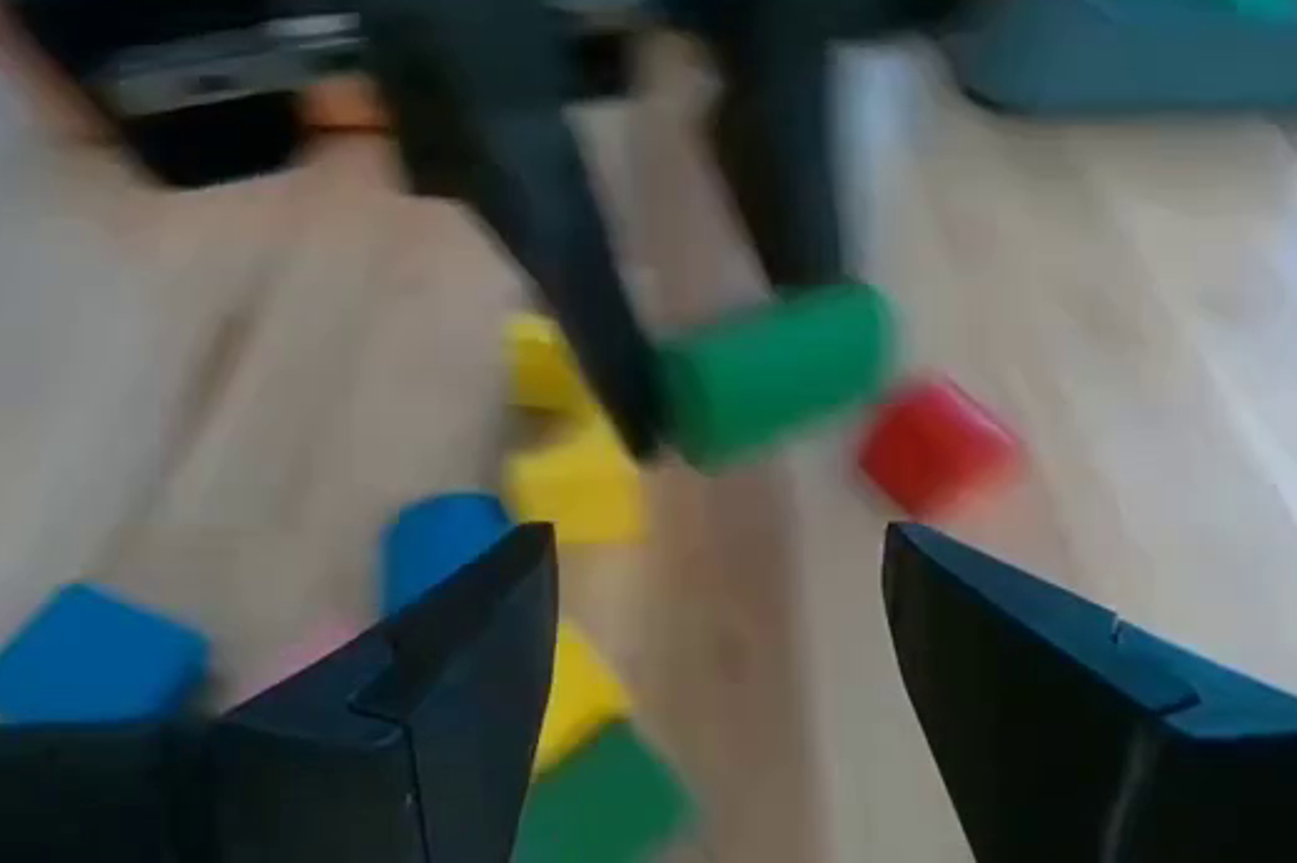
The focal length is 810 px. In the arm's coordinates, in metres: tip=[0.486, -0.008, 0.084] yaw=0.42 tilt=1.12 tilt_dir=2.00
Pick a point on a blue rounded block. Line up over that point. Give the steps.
Blue rounded block: at (447, 527)
Spot straight below the gripper: (709, 788)
Error right in the image ~ -0.062 m
Error up in the image ~ 0.053 m
Image right, in the arm's axes = (cos(yaw), sin(yaw)) = (cos(0.42), sin(0.42)) = (0.913, 0.408)
Image up, in the arm's axes = (-sin(yaw), cos(yaw)) = (-0.408, 0.913)
Move = error right * image right + error up * image up = -0.062 * (0.913, 0.408) + 0.053 * (-0.408, 0.913) = (-0.078, 0.023) m
Goal = tip + move = (0.486, -0.008) + (-0.078, 0.023) = (0.408, 0.015) m
Distance to move = sqrt((-0.078)**2 + 0.023**2) = 0.081 m
Lined up already (within 0.02 m)? 0.081 >= 0.02, so no
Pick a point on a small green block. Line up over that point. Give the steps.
Small green block: at (607, 811)
Spot straight below the gripper: (709, 788)
Error right in the image ~ -0.022 m
Error up in the image ~ -0.009 m
Image right, in the arm's axes = (cos(yaw), sin(yaw)) = (cos(0.42), sin(0.42)) = (0.913, 0.408)
Image up, in the arm's axes = (-sin(yaw), cos(yaw)) = (-0.408, 0.913)
Move = error right * image right + error up * image up = -0.022 * (0.913, 0.408) + (-0.009) * (-0.408, 0.913) = (-0.016, -0.017) m
Goal = tip + move = (0.486, -0.008) + (-0.016, -0.017) = (0.470, -0.025) m
Distance to move = sqrt((-0.016)**2 + (-0.017)**2) = 0.023 m
Lined up already (within 0.02 m)? 0.023 >= 0.02, so no
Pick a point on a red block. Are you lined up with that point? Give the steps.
Red block: at (941, 452)
Spot straight below the gripper: (709, 788)
Error right in the image ~ 0.064 m
Error up in the image ~ 0.079 m
Image right, in the arm's axes = (cos(yaw), sin(yaw)) = (cos(0.42), sin(0.42)) = (0.913, 0.408)
Image up, in the arm's axes = (-sin(yaw), cos(yaw)) = (-0.408, 0.913)
Move = error right * image right + error up * image up = 0.064 * (0.913, 0.408) + 0.079 * (-0.408, 0.913) = (0.026, 0.098) m
Goal = tip + move = (0.486, -0.008) + (0.026, 0.098) = (0.512, 0.090) m
Distance to move = sqrt(0.026**2 + 0.098**2) = 0.101 m
Lined up (within 0.02 m)? 0.101 >= 0.02, so no
